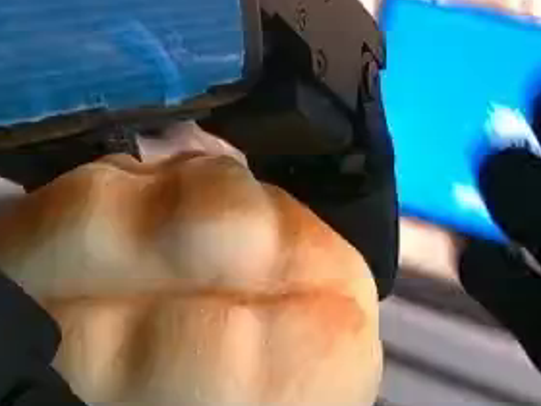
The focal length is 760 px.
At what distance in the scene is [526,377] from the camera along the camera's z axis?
1.034 meters

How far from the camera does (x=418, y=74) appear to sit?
123.9cm

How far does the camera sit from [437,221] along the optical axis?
4.093 feet

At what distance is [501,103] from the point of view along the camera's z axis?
4.007ft

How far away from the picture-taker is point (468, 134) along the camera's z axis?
1232 millimetres

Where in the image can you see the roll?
[211, 335]

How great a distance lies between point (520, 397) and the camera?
1042 millimetres

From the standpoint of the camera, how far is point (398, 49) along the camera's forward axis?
4.072 feet
